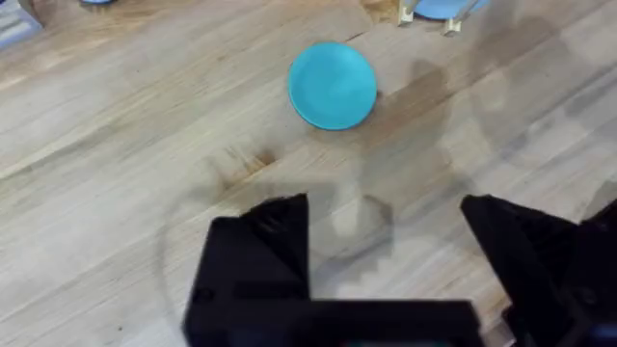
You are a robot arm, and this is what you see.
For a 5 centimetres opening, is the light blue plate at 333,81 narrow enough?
no

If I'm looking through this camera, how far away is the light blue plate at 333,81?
approximately 45.3 centimetres

